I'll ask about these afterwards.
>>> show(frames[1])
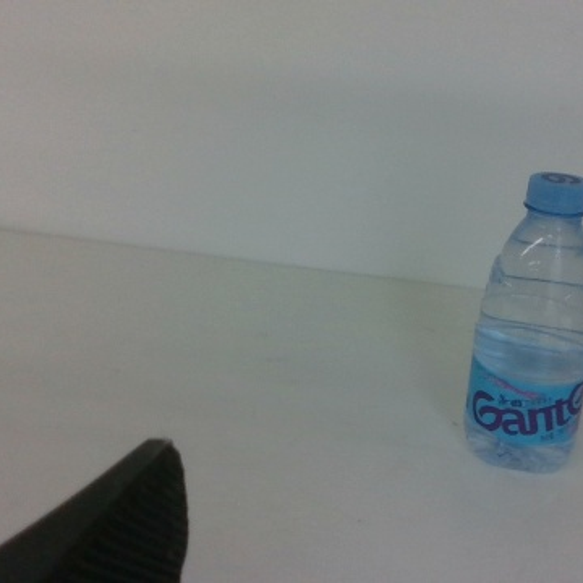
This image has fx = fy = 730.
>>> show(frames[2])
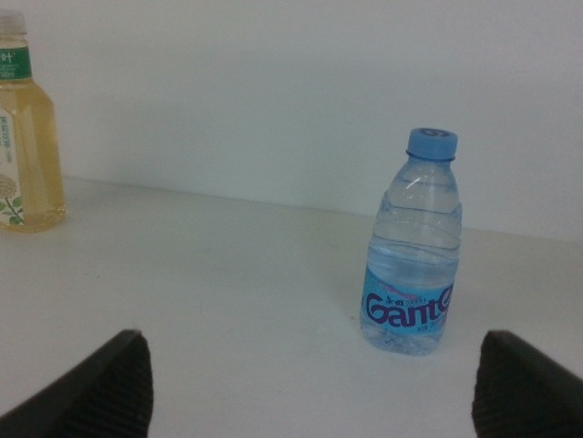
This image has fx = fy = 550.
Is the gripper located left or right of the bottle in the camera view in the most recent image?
Left
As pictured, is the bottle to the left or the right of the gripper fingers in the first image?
Right
